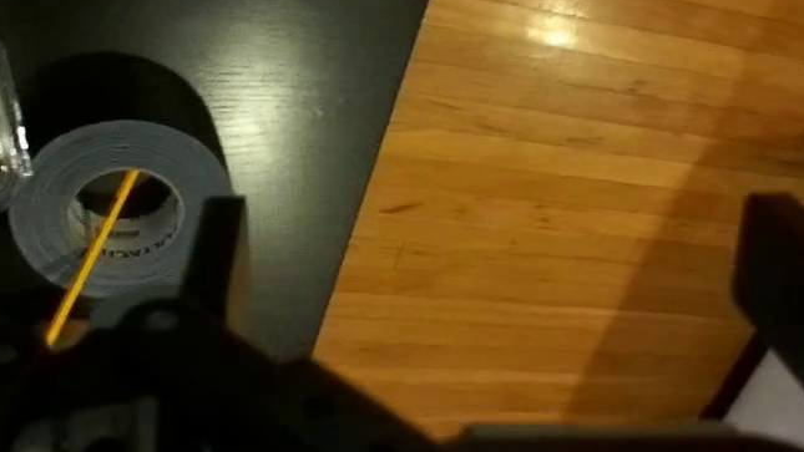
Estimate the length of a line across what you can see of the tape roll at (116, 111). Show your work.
Real size ≈ 13.3 cm
Edges: (33, 164), (228, 194)
Apparent size = √((228 − 33)² + (194 − 164)²) = 197 px
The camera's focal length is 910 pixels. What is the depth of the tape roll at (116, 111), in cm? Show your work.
Depth = focal length × real size ÷ apparent size = 910 × 13.3 ÷ 197 = 61.4 cm
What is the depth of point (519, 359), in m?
2.00
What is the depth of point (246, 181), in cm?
70.1
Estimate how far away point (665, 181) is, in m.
1.82
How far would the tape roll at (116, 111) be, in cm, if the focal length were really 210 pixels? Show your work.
Depth = focal length × real size ÷ apparent size = 210 × 13.3 ÷ 197 = 14.2 cm
